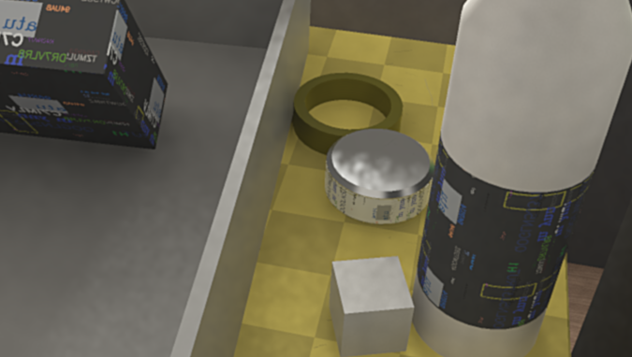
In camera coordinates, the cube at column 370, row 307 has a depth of 52 centimetres.
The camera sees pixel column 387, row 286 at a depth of 53 centimetres.
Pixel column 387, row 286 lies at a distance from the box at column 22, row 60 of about 29 centimetres.
